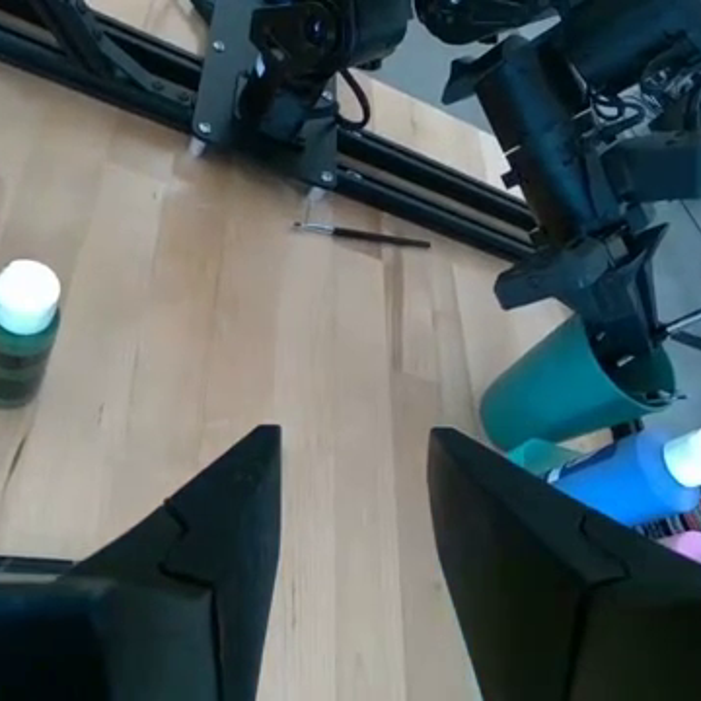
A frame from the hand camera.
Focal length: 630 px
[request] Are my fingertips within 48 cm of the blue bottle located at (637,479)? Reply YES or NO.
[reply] YES
